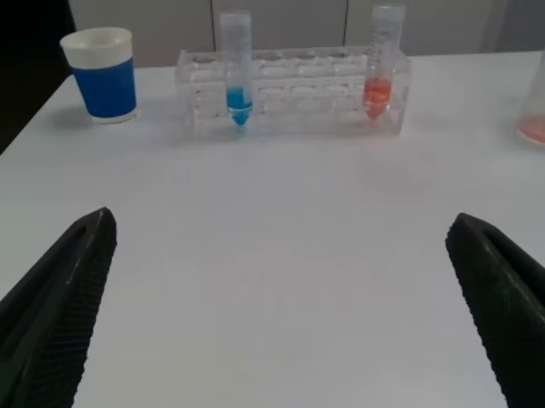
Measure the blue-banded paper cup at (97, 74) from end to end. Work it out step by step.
Real size ≈ 10.5 cm
Edges: (95, 29), (101, 122)
Size in pixels = √((101 − 95)² + (122 − 29)²) = 93 px
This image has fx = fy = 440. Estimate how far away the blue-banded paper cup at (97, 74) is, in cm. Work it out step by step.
Depth = focal length × real size ÷ size in pixels = 440 × 10.5 ÷ 93 = 49.7 cm
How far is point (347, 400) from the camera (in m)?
0.237
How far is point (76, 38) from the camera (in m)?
0.489
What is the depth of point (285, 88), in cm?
44.8
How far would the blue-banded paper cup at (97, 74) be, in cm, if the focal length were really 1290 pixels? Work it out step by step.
Depth = focal length × real size ÷ size in pixels = 1290 × 10.5 ÷ 93 = 145.6 cm
